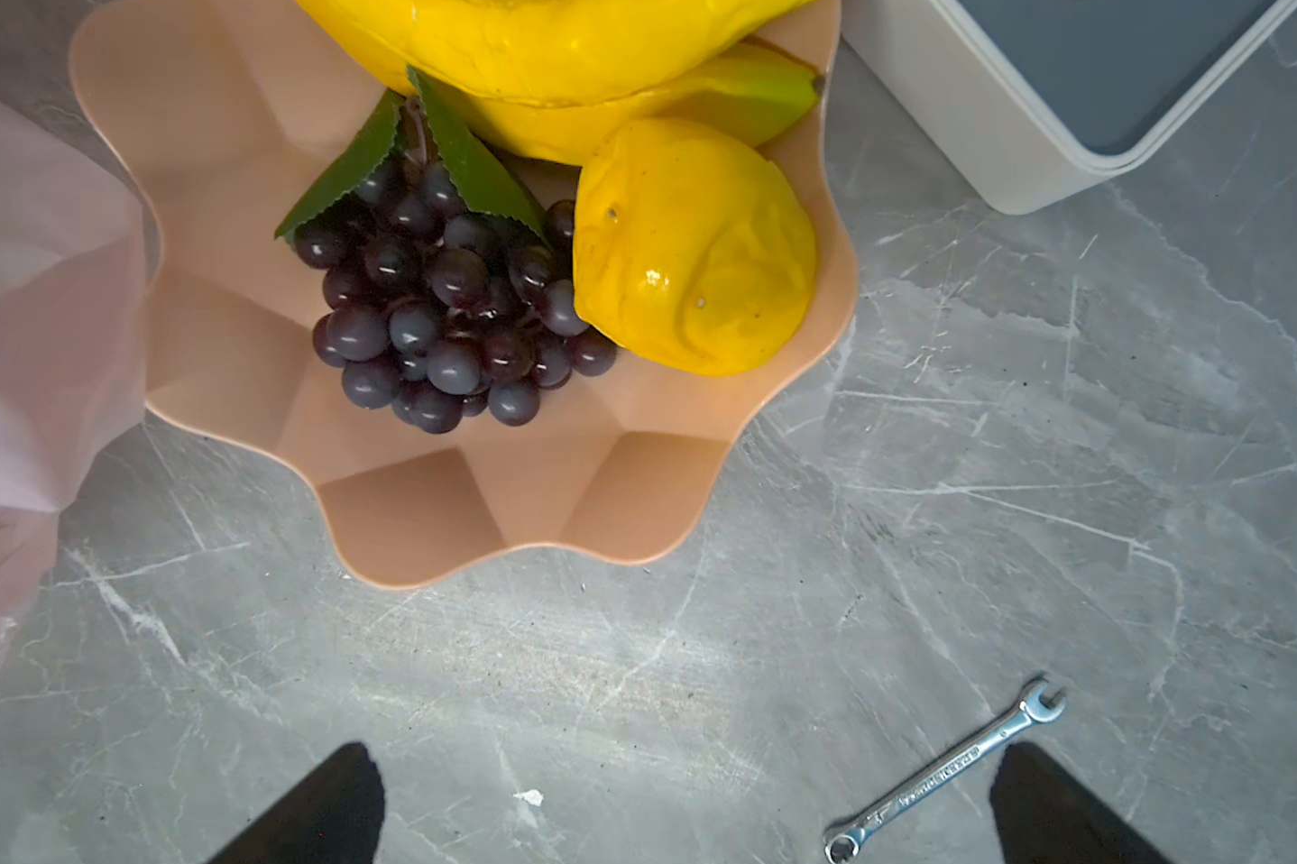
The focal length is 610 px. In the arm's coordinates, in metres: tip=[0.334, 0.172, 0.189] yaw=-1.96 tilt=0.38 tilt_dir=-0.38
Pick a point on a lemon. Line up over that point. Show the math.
Lemon: at (692, 252)
Spot straight below the gripper: (702, 517)
Gap right in the picture: about -0.003 m
Gap up in the picture: about 0.092 m
Picture right, in the arm's axes = (cos(yaw), sin(yaw)) = (cos(-1.96), sin(-1.96)) = (-0.379, -0.925)
Picture up, in the arm's axes = (-sin(yaw), cos(yaw)) = (0.925, -0.379)
Move = gap right * picture right + gap up * picture up = -0.003 * (-0.379, -0.925) + 0.092 * (0.925, -0.379) = (0.086, -0.032) m
New position = tip + move = (0.334, 0.172) + (0.086, -0.032) = (0.420, 0.140) m
Distance to move = sqrt(0.086^2 + (-0.032)^2) = 0.092 m
Already lined up (within 0.02 m)? 0.092 >= 0.02, so no
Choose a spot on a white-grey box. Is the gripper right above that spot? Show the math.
White-grey box: at (1066, 43)
Spot straight below the gripper: (702, 517)
Gap right in the picture: about 0.121 m
Gap up in the picture: about 0.163 m
Picture right, in the arm's axes = (cos(yaw), sin(yaw)) = (cos(-1.96), sin(-1.96)) = (-0.379, -0.925)
Picture up, in the arm's axes = (-sin(yaw), cos(yaw)) = (0.925, -0.379)
Move = gap right * picture right + gap up * picture up = 0.121 * (-0.379, -0.925) + 0.163 * (0.925, -0.379) = (0.105, -0.174) m
New position = tip + move = (0.334, 0.172) + (0.105, -0.174) = (0.439, -0.002) m
Distance to move = sqrt(0.105^2 + (-0.174)^2) = 0.203 m
Lined up (within 0.02 m)? 0.203 >= 0.02, so no
